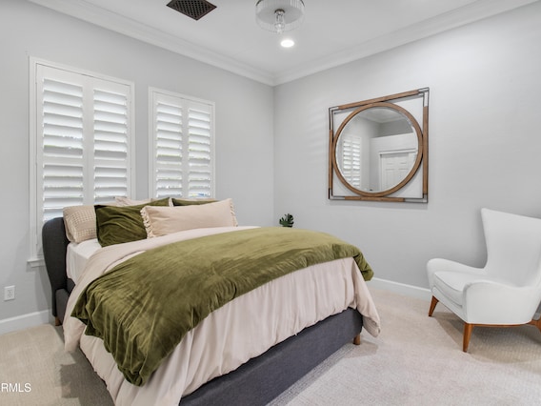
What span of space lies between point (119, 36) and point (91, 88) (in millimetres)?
632

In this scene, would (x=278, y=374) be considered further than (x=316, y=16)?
No

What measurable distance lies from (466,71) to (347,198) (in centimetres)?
172

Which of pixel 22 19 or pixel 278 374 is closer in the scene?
pixel 278 374

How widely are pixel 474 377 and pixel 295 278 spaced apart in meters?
1.28

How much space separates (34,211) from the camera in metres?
2.55

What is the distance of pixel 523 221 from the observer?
96.5 inches

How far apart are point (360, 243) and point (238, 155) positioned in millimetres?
1921

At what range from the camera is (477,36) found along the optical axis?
9.25 feet

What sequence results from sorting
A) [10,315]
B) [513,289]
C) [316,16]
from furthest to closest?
[316,16]
[10,315]
[513,289]

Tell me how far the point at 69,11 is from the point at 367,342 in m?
3.69

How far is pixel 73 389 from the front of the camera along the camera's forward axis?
1.78 meters

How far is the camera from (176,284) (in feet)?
4.44

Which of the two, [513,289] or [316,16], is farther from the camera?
[316,16]

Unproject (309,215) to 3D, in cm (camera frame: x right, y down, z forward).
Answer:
(53, 18, 419)

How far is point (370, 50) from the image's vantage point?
3480 mm

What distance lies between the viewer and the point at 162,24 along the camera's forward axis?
3.06 meters

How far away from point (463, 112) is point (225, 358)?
9.77 feet

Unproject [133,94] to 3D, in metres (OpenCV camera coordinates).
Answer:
(-1.37, -1.08, 3.08)

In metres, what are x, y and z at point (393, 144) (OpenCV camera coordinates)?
(1.35, -0.64, 3.38)

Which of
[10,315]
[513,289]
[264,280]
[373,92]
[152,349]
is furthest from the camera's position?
[373,92]

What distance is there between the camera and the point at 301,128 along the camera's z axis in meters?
4.24

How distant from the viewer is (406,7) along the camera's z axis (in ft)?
9.15
